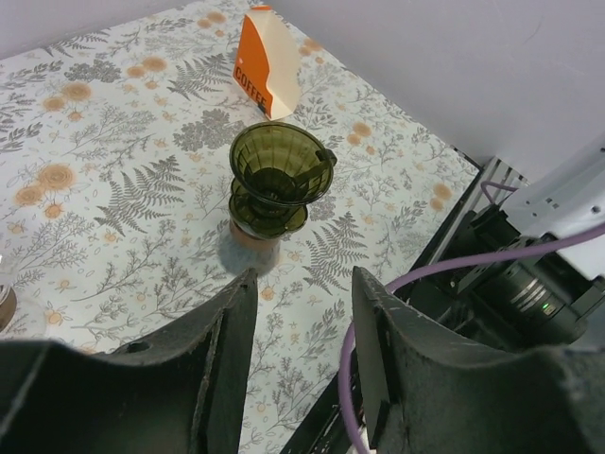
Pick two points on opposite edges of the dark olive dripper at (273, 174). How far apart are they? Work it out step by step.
Physical span ≈ 12.4 cm
Endpoints: (239, 225), (304, 131)
Span in pixels = √((304 - 239)² + (225 - 131)²) = 114 px
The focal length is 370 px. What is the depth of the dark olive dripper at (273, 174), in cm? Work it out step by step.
Distance from the camera = focal length · physical span / span in pixels = 370 · 12.4 / 114 = 40.2 cm
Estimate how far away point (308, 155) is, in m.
0.41
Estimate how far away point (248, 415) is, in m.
0.43
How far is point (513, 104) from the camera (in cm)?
74.6
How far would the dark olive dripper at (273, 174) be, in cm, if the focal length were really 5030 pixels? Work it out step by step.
Distance from the camera = focal length · physical span / span in pixels = 5030 · 12.4 / 114 = 547.1 cm
